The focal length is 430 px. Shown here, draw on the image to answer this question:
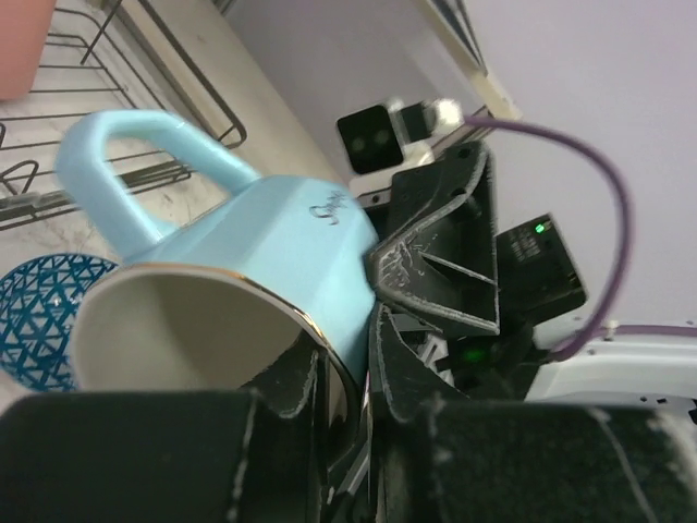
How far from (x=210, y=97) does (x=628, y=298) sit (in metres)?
0.686

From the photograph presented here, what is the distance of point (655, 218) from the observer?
61.4cm

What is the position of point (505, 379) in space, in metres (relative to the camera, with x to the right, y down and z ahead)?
(0.113, 0.087, 0.319)

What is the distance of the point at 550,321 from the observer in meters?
0.335

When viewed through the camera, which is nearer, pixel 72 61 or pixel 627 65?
pixel 72 61

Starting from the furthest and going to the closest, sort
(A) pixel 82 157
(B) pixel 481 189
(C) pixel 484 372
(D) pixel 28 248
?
1. (D) pixel 28 248
2. (C) pixel 484 372
3. (B) pixel 481 189
4. (A) pixel 82 157

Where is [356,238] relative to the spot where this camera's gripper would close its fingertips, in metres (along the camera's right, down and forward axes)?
(0.002, -0.027, 0.001)

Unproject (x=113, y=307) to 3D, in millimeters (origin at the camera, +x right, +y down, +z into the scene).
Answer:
(-62, 12, 110)

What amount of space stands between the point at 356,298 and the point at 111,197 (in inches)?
2.78

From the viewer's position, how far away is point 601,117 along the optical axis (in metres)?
0.595

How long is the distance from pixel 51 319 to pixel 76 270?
0.143 feet

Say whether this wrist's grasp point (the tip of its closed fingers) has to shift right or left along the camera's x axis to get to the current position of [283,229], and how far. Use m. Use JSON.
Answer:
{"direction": "left", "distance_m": 0.019}

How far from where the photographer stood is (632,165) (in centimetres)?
60.2

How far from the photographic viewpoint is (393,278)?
0.500 ft

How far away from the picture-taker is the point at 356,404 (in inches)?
4.47

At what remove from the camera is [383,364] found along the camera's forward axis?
0.094 m

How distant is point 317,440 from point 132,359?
0.225ft

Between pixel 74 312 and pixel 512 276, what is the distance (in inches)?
13.41

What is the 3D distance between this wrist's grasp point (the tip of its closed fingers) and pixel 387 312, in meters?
0.017

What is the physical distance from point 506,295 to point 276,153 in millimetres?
438

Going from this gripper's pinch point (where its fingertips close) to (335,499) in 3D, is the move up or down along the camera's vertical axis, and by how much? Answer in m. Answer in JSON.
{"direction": "down", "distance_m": 0.246}

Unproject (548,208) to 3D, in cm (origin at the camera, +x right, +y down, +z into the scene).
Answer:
(30.1, -8.5, 66.1)

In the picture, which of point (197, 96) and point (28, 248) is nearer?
point (28, 248)

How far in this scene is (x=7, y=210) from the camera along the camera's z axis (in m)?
0.359

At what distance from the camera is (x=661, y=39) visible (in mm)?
548

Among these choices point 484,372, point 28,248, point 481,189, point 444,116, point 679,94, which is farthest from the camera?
point 679,94

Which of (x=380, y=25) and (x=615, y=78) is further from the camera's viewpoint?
(x=380, y=25)
